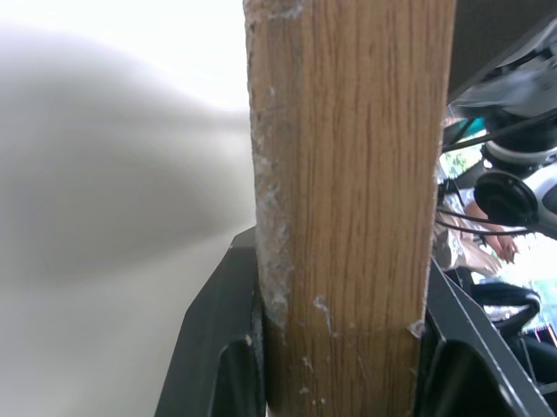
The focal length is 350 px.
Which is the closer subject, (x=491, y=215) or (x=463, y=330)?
(x=463, y=330)

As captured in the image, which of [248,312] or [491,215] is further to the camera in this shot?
[491,215]

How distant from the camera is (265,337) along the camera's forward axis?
0.064 metres

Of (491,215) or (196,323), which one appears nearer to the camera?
(196,323)

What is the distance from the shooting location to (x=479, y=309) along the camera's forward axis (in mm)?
62

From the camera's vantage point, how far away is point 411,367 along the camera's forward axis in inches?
2.39

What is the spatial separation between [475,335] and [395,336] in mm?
13

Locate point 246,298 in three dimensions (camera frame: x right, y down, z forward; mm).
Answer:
(-6, 17, 64)

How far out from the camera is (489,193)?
13.73 inches

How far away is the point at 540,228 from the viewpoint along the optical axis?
1.067 feet

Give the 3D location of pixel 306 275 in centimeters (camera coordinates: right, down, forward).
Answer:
(0.5, 1.1, 5.8)

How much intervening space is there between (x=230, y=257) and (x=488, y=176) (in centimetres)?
35.2

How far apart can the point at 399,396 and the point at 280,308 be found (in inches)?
1.08

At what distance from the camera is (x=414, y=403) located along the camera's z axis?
6.3 cm

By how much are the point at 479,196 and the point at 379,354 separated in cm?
36.4

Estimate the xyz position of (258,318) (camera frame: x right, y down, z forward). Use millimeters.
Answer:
(-4, 20, 63)

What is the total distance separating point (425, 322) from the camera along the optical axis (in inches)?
2.38

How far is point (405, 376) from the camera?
0.061 metres

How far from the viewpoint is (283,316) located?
6.0 centimetres

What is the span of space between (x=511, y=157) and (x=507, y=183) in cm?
2.7

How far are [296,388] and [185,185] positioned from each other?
0.456 ft
